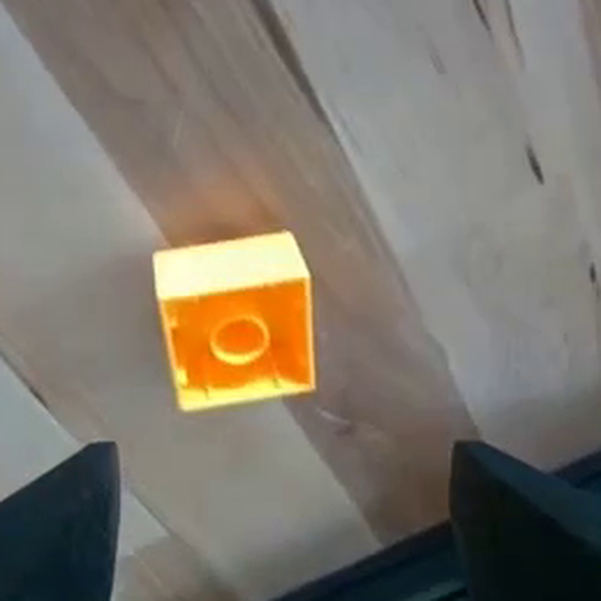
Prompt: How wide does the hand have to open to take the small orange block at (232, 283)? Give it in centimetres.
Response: 3.2 centimeters

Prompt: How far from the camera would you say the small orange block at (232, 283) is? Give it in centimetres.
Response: 15.5 centimeters

